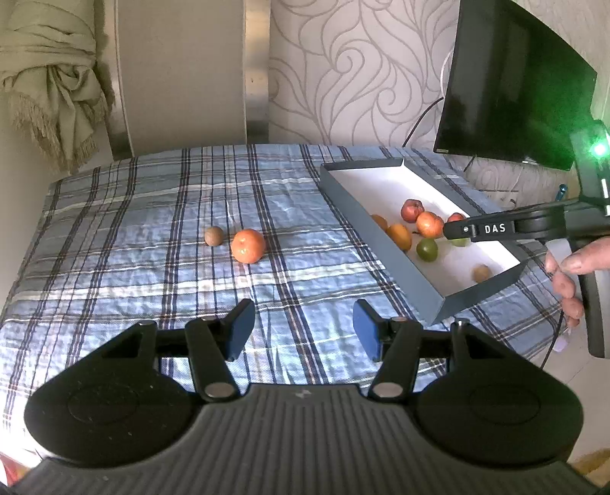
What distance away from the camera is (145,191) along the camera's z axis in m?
0.442

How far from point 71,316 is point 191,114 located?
0.493 m

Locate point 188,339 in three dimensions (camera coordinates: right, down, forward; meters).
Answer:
(-0.037, 0.032, 0.083)

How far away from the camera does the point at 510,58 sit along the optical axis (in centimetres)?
53.7

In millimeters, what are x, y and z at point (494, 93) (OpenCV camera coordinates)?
(555, -428, 611)

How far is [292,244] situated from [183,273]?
5.43 inches

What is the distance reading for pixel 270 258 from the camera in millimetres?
334

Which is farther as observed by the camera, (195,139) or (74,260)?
(195,139)

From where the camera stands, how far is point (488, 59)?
1.771ft

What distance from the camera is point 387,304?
28.1cm

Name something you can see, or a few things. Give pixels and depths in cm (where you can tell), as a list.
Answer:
- black TV (511, 83): 59.3 cm
- white floor (366, 198)
- small brown fruit (213, 235): 33.7 cm
- blue plaid cloth (153, 229): 36.5 cm
- bunched curtain (53, 87)
- orange tangerine (248, 246): 30.9 cm

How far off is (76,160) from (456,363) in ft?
2.263

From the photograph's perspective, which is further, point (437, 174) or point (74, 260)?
point (437, 174)

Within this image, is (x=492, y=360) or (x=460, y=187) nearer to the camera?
(x=492, y=360)

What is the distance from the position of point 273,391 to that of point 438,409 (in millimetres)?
39

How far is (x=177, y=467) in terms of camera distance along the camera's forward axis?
35 mm

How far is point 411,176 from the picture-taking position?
1.596 ft

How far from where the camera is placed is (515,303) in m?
0.275
